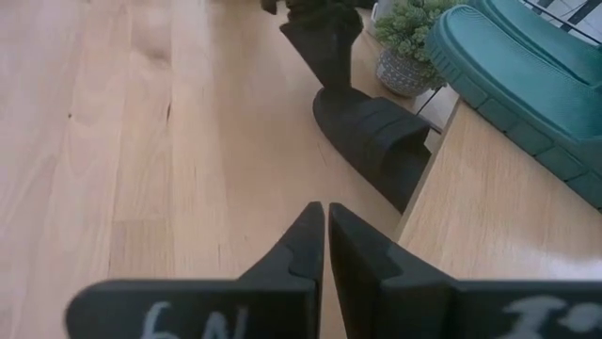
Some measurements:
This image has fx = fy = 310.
* **depth to the spot at pixel 156,33 (cm):** 39
* **the spot at pixel 442,195 camera distance (cm):** 17
* **point-to-point distance the spot at pixel 354,159–the spot at pixel 263,22 (cm):** 28
* **the spot at pixel 136,299 distance from the spot at pixel 156,33 (cm):** 44
* **depth of the spot at pixel 109,141 (cm):** 29
